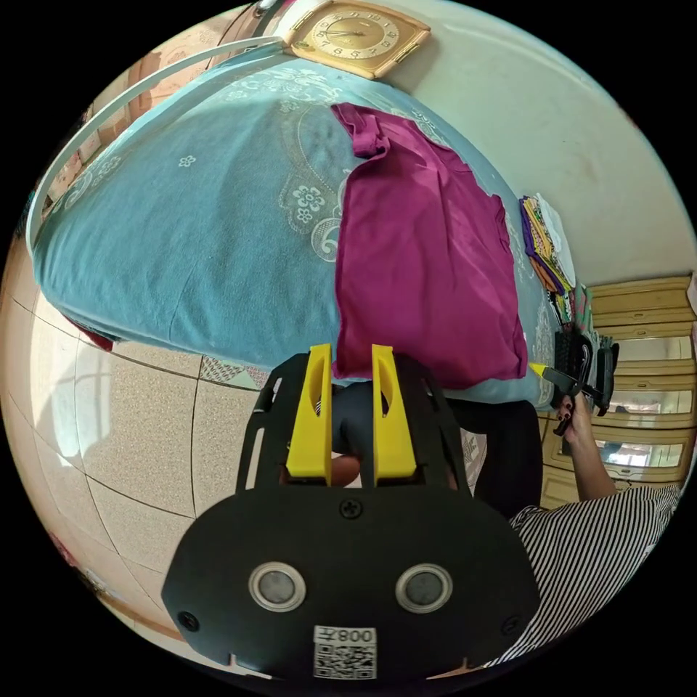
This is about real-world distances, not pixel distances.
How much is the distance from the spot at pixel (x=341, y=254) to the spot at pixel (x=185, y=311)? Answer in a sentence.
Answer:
Measured point to point, the spot at pixel (x=341, y=254) and the spot at pixel (x=185, y=311) are 0.181m apart.
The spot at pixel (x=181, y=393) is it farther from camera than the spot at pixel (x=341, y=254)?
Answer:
yes
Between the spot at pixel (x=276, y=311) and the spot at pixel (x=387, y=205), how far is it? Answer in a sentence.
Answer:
The 3D distance between the spot at pixel (x=387, y=205) and the spot at pixel (x=276, y=311) comes to 0.234m.
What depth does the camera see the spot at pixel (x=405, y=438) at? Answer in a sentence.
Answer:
The distance from the camera to the spot at pixel (x=405, y=438) is 0.071m.
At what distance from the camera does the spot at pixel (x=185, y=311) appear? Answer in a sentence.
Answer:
In camera coordinates, the spot at pixel (x=185, y=311) has a depth of 0.155m.
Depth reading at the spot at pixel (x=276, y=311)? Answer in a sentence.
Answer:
The depth of the spot at pixel (x=276, y=311) is 0.191m.
